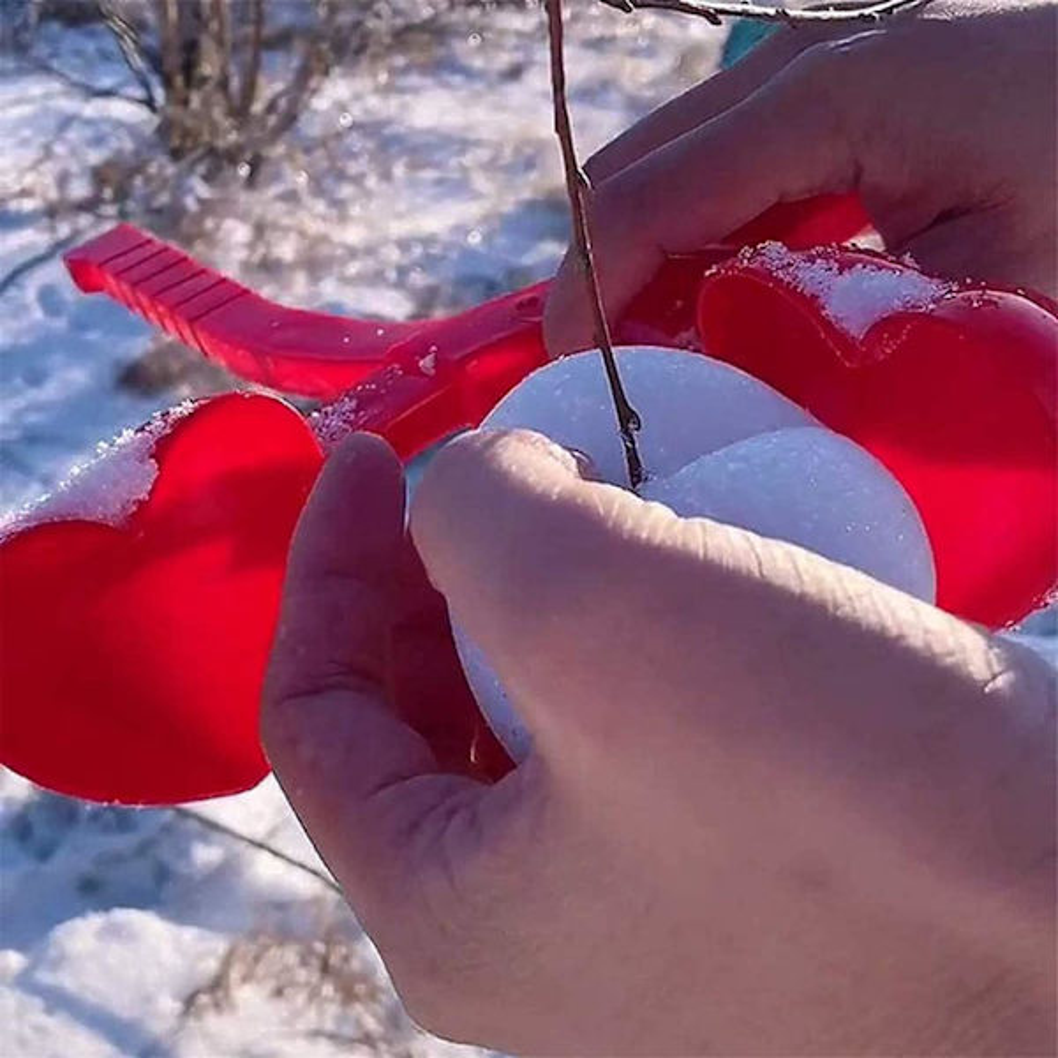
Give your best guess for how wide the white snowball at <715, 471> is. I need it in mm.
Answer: I'd estimate 64 millimeters.
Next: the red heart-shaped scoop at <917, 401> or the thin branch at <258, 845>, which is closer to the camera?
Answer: I'd say the red heart-shaped scoop.
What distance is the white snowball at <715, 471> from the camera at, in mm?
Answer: 369 millimeters or so.
